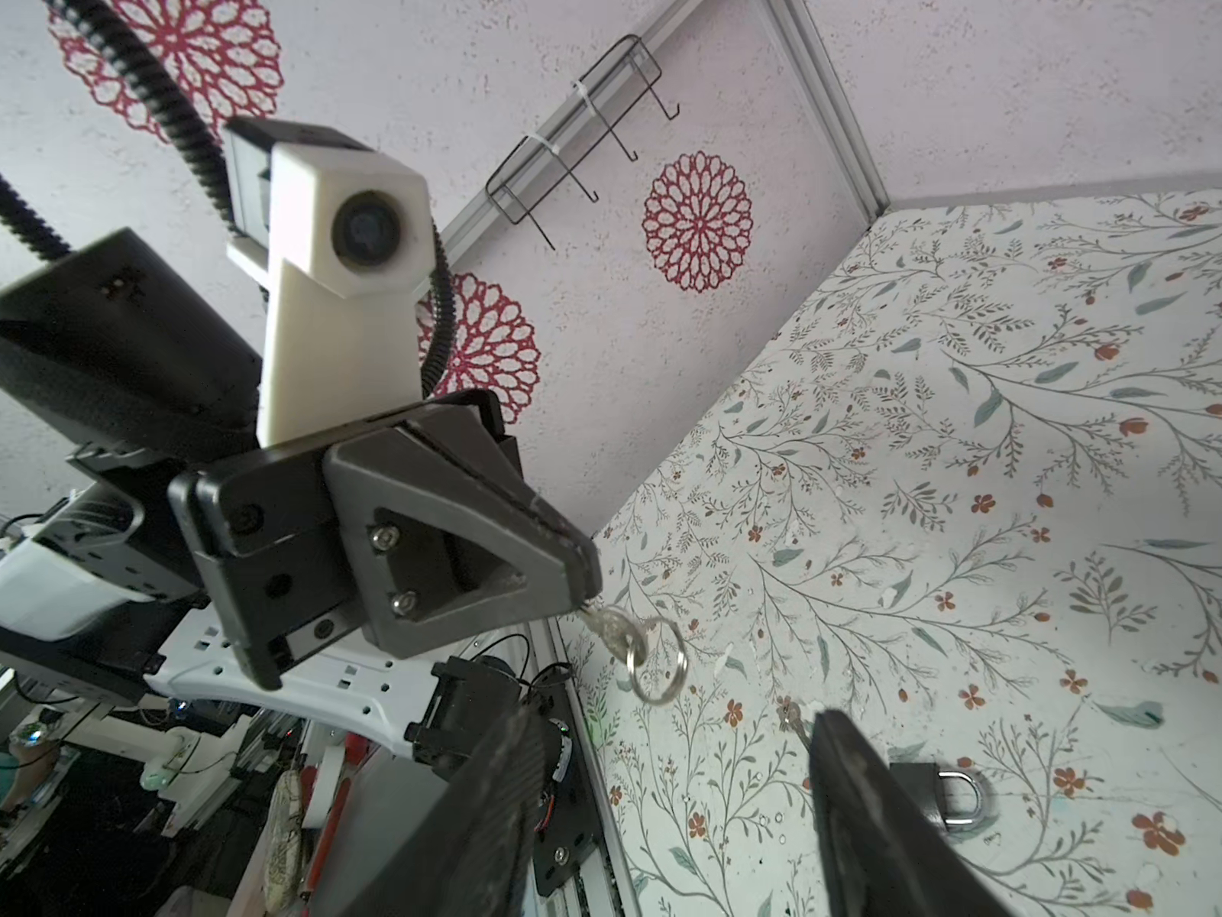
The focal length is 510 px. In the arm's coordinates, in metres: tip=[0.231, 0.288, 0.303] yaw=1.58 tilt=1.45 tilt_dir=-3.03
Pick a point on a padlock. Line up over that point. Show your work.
Padlock: at (943, 798)
Going straight down, the gripper lands: below the picture
Error right in the picture ≈ -0.019 m
Error up in the picture ≈ 0.081 m
Picture right, in the arm's axes = (cos(yaw), sin(yaw)) = (cos(1.58), sin(1.58)) = (-0.009, 1.000)
Picture up, in the arm's axes = (-sin(yaw), cos(yaw)) = (-1.000, -0.009)
Move = error right × picture right + error up × picture up = -0.019 × (-0.009, 1.000) + 0.081 × (-1.000, -0.009) = (-0.081, -0.020) m
New position = tip + move = (0.231, 0.288) + (-0.081, -0.020) = (0.150, 0.268) m
Length of the move = √((-0.081)² + (-0.020)²) = 0.083 m
Lined up before the move (within 0.02 m)? 0.083 ≥ 0.02, so no
